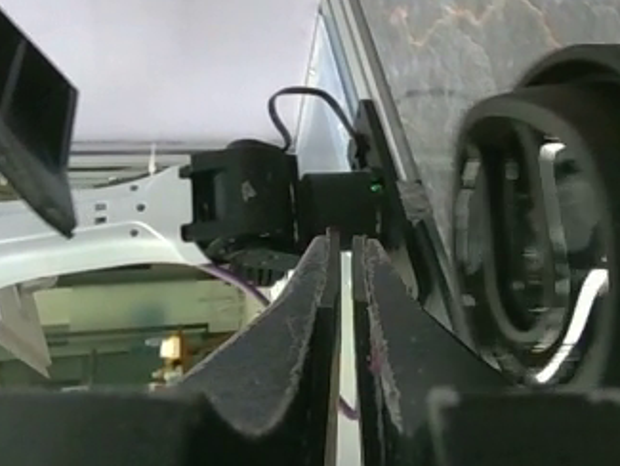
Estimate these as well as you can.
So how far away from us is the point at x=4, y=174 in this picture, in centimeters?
19.5
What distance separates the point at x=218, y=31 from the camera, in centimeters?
82.0
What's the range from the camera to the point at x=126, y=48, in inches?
32.3
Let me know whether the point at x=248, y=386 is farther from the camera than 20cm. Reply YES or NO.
NO
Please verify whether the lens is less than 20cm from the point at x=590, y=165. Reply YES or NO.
YES
